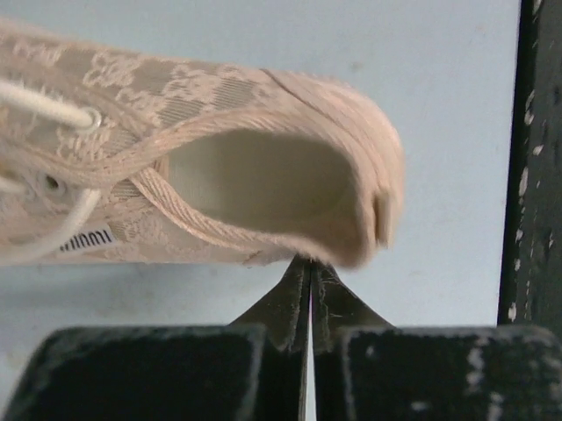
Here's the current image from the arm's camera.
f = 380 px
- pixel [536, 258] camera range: 20.0 cm
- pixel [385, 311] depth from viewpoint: 20.9 cm
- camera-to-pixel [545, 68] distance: 17.4 cm
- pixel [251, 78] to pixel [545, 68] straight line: 15.7 cm
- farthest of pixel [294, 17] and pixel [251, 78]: Pixel [294, 17]
